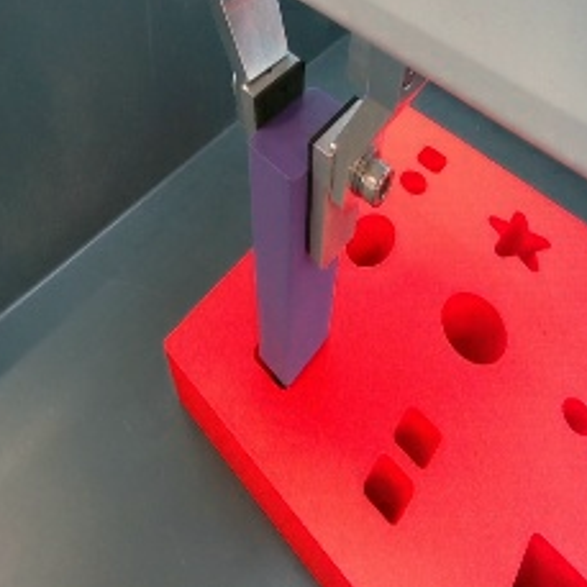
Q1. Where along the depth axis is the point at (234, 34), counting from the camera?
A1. ~11.5 centimetres

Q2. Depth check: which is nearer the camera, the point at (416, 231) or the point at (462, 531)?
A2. the point at (462, 531)

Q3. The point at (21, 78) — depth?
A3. ~23.3 centimetres

